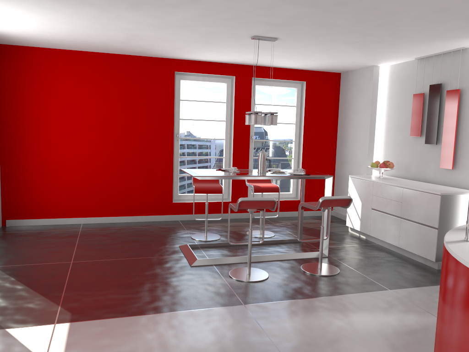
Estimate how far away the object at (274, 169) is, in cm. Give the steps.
Opposite edges: (266, 169), (283, 169)
Physical size: about 22.1 cm
Apparent size = 283 - 266 = 17 px
Focal length: about 410 px
Depth = focal length * physical size / apparent size = 410 * 22.1 / 17 = 533.0 cm
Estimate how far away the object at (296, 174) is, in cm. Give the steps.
Opposite edges: (288, 173), (305, 173)
Physical size: about 20.7 cm
Apparent size = 305 - 288 = 17 px
Depth = focal length * physical size / apparent size = 410 * 20.7 / 17 = 499.2 cm
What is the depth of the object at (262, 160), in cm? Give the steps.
Opposite edges: (263, 149), (262, 174)
Physical size: about 30.4 cm
Apparent size = sqrt((263 - 262)^2 + (174 - 149)^2) = 25 px
Depth = focal length * physical size / apparent size = 410 * 30.4 / 25 = 498.6 cm
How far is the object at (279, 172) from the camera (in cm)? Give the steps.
Opposite edges: (269, 171), (286, 171)
Physical size: about 21.4 cm
Apparent size = 286 - 269 = 17 px
Depth = focal length * physical size / apparent size = 410 * 21.4 / 17 = 516.1 cm
